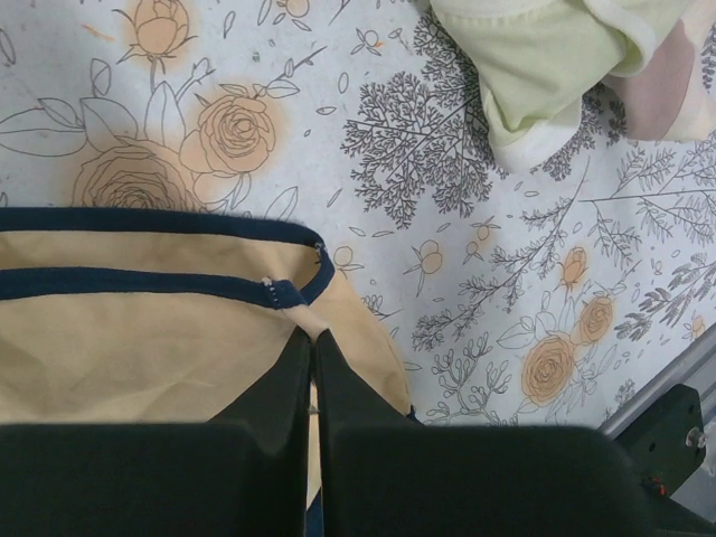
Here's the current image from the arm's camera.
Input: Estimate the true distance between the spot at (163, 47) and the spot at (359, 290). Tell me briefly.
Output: My estimate is 11.2 centimeters.
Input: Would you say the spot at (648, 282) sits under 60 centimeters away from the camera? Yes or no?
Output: Yes.
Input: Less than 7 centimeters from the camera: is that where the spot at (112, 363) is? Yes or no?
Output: No.
